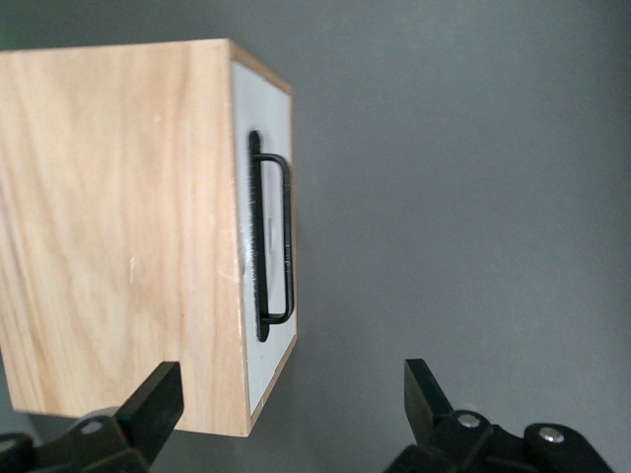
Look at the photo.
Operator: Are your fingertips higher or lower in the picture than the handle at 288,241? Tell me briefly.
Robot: In the picture, the fingertips appear lower than the handle at 288,241.
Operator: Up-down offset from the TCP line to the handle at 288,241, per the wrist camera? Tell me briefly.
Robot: Approximately 4.3 cm up.
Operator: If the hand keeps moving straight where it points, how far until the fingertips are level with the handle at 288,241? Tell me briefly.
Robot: About 20.9 cm, forward only.
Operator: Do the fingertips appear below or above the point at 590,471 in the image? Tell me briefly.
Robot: The fingertips appear above the point at 590,471 in the image.
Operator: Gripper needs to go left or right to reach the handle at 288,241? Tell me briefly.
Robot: Left.
